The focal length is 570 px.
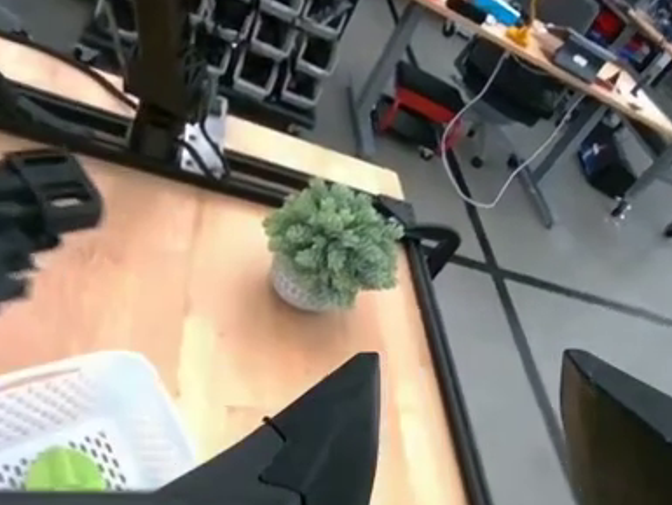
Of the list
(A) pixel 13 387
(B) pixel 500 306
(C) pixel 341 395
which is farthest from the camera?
(B) pixel 500 306

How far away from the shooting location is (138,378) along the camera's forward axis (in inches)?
17.61

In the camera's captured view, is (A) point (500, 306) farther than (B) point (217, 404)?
Yes

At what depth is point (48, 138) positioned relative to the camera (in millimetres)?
688

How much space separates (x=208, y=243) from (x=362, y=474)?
0.620 meters

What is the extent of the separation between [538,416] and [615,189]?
2.413 m

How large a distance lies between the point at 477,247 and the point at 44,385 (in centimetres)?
239.5

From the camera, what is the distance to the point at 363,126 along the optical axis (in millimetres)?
2795

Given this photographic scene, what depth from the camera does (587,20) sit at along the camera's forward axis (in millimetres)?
2992

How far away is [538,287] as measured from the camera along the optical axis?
103.64 inches

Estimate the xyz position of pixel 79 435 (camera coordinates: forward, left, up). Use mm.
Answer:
(471, 201, -146)

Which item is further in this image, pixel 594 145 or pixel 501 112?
pixel 594 145

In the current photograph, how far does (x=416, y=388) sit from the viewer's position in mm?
652

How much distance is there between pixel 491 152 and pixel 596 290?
110.9cm

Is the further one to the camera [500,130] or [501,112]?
[500,130]

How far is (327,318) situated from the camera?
675 mm

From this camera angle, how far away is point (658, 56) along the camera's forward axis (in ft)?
11.933

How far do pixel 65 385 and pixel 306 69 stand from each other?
2.104 metres

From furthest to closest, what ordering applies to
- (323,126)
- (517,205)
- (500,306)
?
(517,205)
(323,126)
(500,306)

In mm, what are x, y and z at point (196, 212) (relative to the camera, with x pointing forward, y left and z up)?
(713, 165, 48)

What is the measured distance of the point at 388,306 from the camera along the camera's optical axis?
73.4 centimetres

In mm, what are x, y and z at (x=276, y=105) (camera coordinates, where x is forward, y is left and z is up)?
(2496, 241, 624)

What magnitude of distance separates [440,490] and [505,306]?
1948 mm
